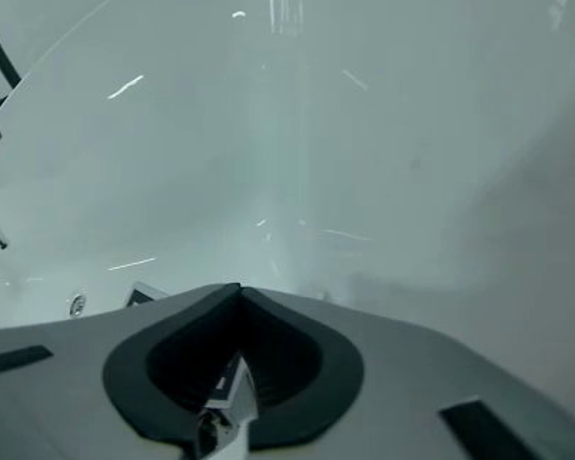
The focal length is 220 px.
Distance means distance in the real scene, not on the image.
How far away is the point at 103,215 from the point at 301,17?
47.6 centimetres

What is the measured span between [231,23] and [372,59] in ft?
0.584

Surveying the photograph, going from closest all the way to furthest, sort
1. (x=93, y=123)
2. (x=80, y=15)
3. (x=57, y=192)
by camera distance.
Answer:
(x=80, y=15)
(x=93, y=123)
(x=57, y=192)

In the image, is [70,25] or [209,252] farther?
[209,252]

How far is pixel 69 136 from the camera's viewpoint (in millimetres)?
223

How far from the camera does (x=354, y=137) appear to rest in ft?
0.653

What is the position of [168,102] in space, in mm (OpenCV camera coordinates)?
(-164, -175, 233)

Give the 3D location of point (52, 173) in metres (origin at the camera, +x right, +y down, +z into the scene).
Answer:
(-0.446, -0.083, 0.255)

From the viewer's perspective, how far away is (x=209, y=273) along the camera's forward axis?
15.23 inches

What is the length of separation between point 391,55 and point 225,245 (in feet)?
1.214

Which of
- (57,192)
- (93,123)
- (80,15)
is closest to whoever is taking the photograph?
(80,15)

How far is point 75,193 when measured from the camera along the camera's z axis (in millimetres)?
294

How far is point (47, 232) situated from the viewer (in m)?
0.337

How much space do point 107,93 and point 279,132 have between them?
0.266 metres

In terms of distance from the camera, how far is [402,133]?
6.42 inches

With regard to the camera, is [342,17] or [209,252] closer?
[342,17]

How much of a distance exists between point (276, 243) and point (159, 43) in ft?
1.143

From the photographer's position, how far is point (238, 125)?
276 millimetres

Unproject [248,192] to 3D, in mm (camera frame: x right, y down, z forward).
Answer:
(-66, -63, 357)

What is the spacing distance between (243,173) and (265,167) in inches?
1.48

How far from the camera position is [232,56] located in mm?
209

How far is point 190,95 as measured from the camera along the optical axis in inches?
9.23
